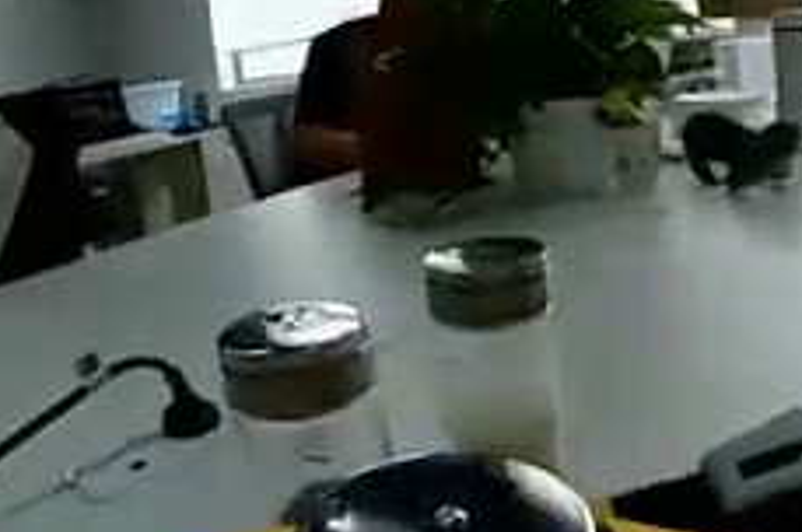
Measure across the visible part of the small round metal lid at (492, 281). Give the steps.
Physical size ≈ 5.1 cm
Edges: (425, 281), (548, 281)
Apparent size = 548 - 425 = 123 px
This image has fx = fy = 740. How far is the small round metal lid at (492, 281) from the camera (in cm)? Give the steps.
Depth = focal length · physical size / apparent size = 740 · 5.1 / 123 = 30.7 cm
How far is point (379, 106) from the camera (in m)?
1.06
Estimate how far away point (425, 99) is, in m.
1.02
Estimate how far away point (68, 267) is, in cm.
90.8
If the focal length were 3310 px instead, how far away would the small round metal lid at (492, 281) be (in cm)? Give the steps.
Depth = focal length · physical size / apparent size = 3310 · 5.1 / 123 = 137.2 cm
